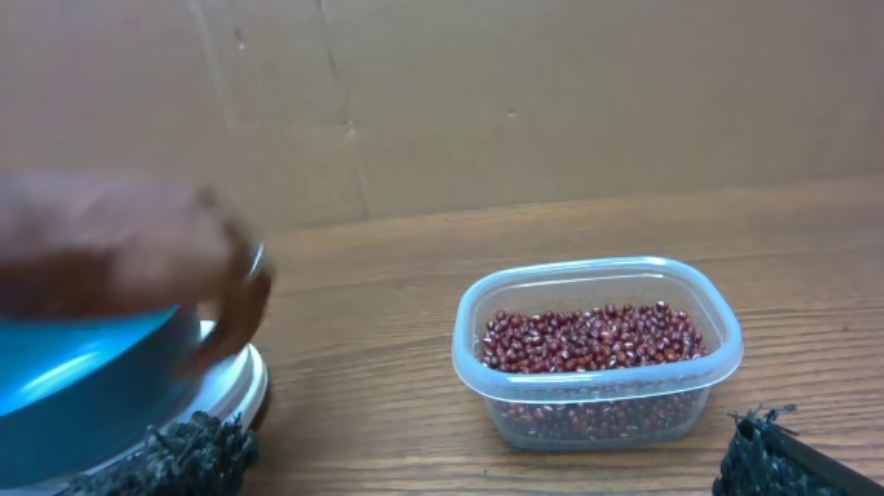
1. The gripper needs to line up with the blue bowl at pixel x=90, y=387; what side-to-side move does that take?
19.8 centimetres to the left
2. Tell me how far the end effector's fingertips are from the white scale at pixel x=231, y=390.
approx. 29.2 centimetres
3. In the direction the fingers point, how far is the blue bowl at pixel x=90, y=387 ahead of the jaws?
approx. 12.3 centimetres
